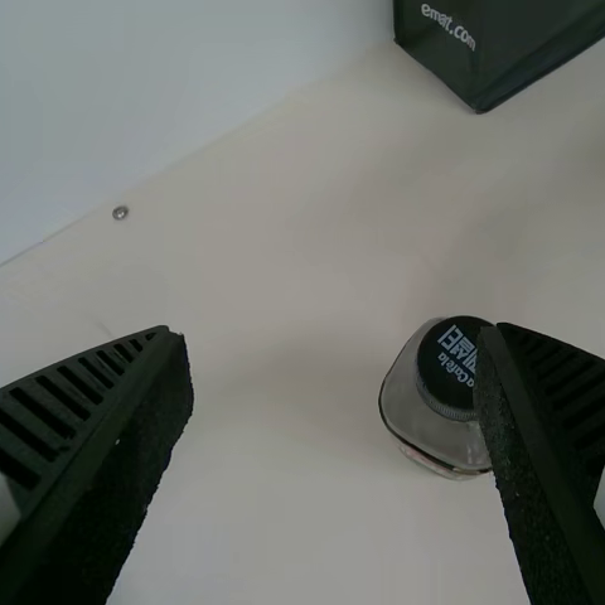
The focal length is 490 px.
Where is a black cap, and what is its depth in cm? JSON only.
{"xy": [448, 349], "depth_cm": 19.0}
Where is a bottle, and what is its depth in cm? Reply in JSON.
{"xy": [429, 412], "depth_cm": 19.2}
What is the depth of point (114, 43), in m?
0.354
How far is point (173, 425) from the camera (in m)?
0.110
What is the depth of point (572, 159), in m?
0.416
